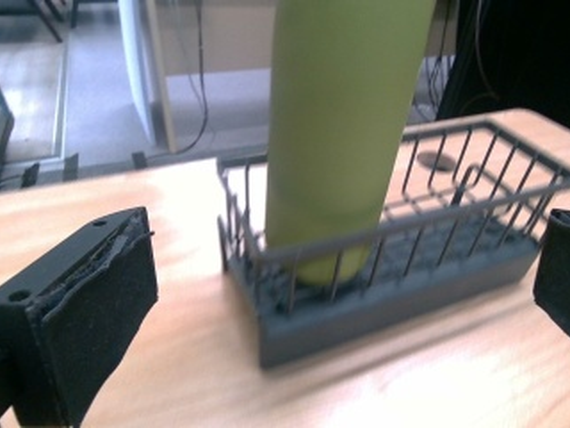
Can you tell how far the spot at pixel x=9, y=57 is from the camera? Tell me briefly. Answer: 245.7cm.
Can you tell how far the spot at pixel x=374, y=395 is from the camera? Tell me briefly. Answer: 23.5cm.
Can you tell how far the spot at pixel x=510, y=104 is from the camera? Tell me briefly. Answer: 111.8cm.
Can you tell how far the spot at pixel x=45, y=29 is from the camera? Tell me briefly. Answer: 292.1cm.
Can you tell how far the spot at pixel x=91, y=186 is from the camera? Tell me briefly. Answer: 38.8cm.
Can you tell how far the spot at pixel x=180, y=93 is from the camera? Tell me briefly. Answer: 215.3cm.
Estimate the distance from the camera to the spot at pixel x=506, y=295. Tell me briefly. Answer: The depth is 29.9cm.
